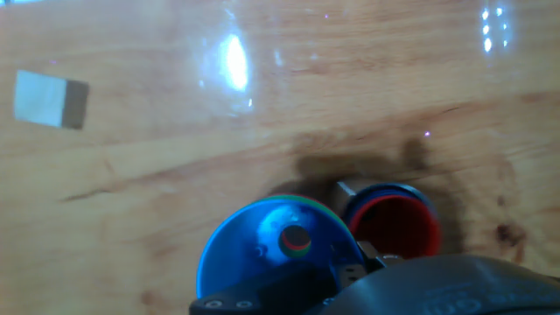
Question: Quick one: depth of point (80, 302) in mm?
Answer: I'd estimate 473 mm.

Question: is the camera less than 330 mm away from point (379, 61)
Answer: No

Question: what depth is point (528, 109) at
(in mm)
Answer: Depth: 478 mm.

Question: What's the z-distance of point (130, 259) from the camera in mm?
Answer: That's 471 mm.

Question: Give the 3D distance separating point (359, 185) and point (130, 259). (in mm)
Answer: The distance is about 282 mm.

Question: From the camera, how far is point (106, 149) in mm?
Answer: It's 452 mm away.

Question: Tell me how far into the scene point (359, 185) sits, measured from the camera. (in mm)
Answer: About 413 mm from the camera.

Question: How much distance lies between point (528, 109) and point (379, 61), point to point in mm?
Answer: Roughly 193 mm.

